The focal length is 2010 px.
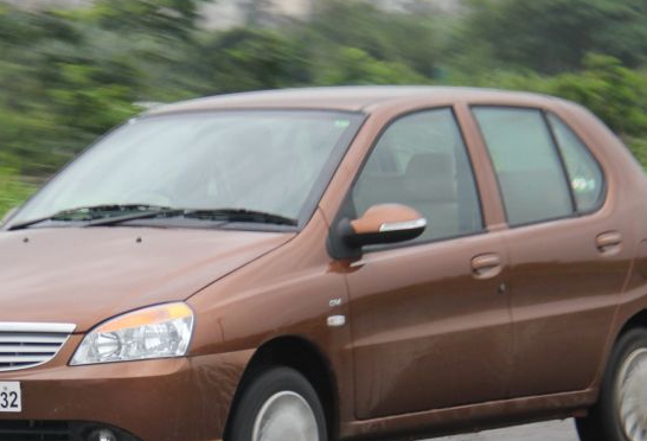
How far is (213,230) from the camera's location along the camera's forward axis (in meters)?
7.86

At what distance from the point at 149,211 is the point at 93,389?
1.29 metres

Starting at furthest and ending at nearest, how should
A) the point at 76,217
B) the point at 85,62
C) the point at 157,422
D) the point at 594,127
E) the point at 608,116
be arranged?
the point at 608,116
the point at 85,62
the point at 594,127
the point at 76,217
the point at 157,422

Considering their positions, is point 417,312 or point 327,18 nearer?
point 417,312

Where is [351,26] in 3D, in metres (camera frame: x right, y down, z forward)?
(0.95, -6.61, 69.06)

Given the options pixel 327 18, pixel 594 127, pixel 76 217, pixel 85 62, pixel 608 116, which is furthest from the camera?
pixel 327 18

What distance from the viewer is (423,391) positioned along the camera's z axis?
8.25 metres

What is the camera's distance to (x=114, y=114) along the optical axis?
58.7ft

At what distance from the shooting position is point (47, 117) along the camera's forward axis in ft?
59.4

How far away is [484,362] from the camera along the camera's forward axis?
8555 millimetres

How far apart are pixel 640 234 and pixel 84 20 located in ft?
35.8

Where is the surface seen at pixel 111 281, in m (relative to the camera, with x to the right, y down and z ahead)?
(-0.78, 0.22, 7.37)

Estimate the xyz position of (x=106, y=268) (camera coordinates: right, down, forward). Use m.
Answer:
(-0.81, 0.18, 7.51)

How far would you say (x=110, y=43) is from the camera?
64.2ft

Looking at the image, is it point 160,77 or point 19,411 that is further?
point 160,77

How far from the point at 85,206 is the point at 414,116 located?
145 centimetres

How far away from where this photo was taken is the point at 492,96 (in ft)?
30.2

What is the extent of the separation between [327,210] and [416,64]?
52306 mm

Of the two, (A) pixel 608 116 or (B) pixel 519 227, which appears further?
(A) pixel 608 116

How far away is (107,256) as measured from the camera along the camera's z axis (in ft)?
25.1

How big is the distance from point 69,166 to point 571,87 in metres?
34.0

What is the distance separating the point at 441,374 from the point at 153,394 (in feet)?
5.41

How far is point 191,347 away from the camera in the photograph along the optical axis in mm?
7160
